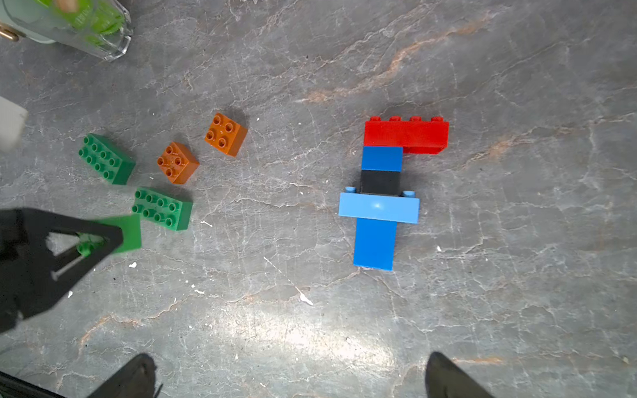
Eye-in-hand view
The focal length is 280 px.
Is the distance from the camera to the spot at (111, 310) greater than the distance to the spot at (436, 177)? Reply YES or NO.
YES.

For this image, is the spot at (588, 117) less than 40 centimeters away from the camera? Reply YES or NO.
YES.

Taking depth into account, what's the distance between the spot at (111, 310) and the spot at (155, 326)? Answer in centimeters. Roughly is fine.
7 centimeters.

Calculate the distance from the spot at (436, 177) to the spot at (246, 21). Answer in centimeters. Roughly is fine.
25 centimeters.

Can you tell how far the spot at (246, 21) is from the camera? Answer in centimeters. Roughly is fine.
30 centimeters.

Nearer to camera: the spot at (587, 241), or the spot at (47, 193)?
The spot at (587, 241).

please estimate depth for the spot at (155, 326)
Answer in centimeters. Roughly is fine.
31 centimeters.

